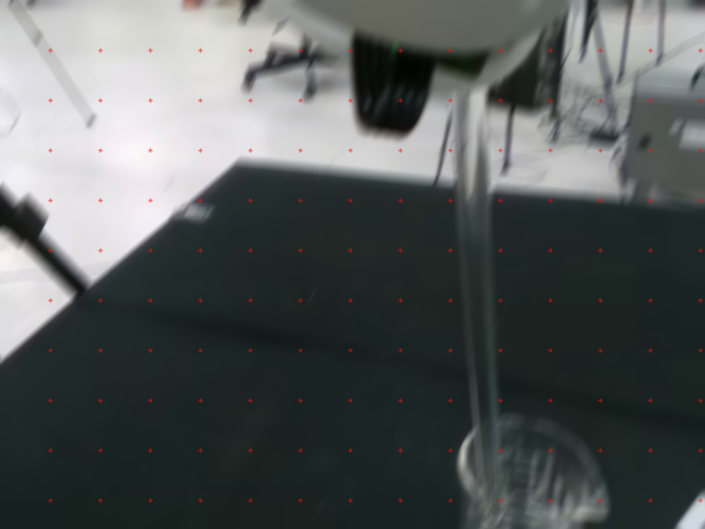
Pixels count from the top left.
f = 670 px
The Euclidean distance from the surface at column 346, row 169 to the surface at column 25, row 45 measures 2.9 meters.
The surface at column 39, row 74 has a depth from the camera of 3.8 meters.
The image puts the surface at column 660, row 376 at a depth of 0.5 meters.
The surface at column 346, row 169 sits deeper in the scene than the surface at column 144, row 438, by 2.1 meters.
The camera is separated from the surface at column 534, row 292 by 0.6 meters.
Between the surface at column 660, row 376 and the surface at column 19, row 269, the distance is 2.1 meters.
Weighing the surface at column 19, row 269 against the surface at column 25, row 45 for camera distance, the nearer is the surface at column 19, row 269.
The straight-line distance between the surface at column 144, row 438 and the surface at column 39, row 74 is 3.9 meters.
